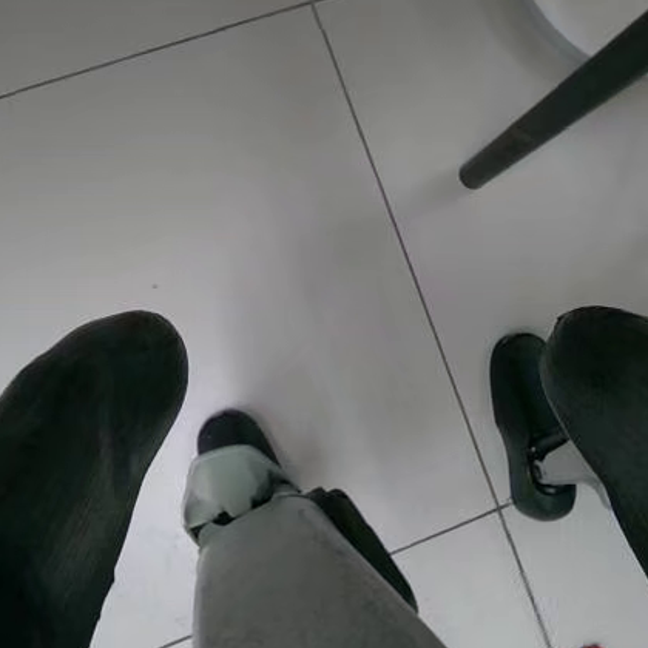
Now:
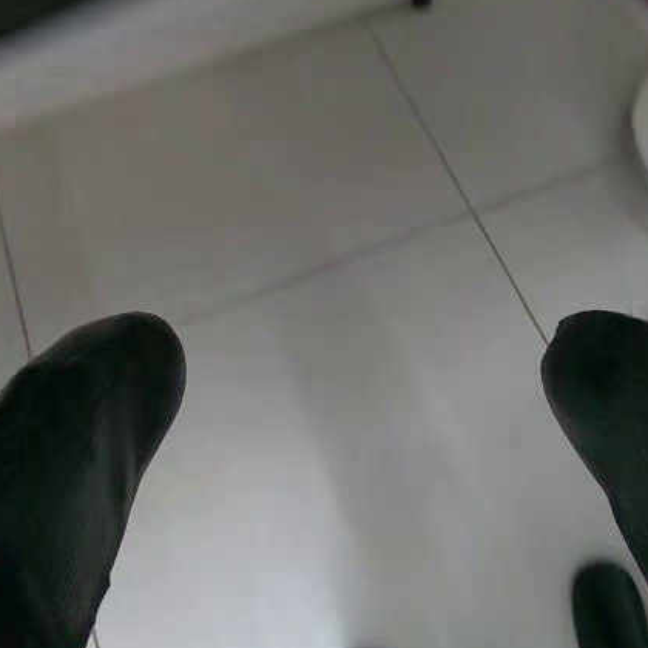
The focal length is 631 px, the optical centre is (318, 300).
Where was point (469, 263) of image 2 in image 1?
[300, 67]
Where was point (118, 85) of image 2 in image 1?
out of view
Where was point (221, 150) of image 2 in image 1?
out of view
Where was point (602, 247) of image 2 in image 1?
[454, 61]
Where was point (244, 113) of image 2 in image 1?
out of view
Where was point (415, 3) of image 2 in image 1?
out of view
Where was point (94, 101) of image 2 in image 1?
out of view
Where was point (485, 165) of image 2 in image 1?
out of view
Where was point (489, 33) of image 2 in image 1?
out of view
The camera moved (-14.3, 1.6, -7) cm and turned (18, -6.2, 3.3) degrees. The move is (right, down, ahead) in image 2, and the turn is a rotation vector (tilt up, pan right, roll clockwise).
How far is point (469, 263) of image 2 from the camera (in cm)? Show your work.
Match in image 1: (300, 67)
Lens distortion: small
Without the rotation = (300, 67) rotated by (-18, 6.2, -3.3) degrees = (361, 274)
Parallax in x = 361 − 469 = -108 px
Pixels from centre = 361 − 318 = 43 px
Depth = (focal length × move right − pixels from centre × move ahead) ÷ parallax = (631 × (-14.3) − 43 × (-7)) ÷ (-108) = (-9023.3 − (-301)) ÷ (-108) = -8722.3 ÷ (-108) = 80.8 cm
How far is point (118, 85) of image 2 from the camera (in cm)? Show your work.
Match in image 1: out of view, so can't triangulate
Depth ≈ 88.1 cm
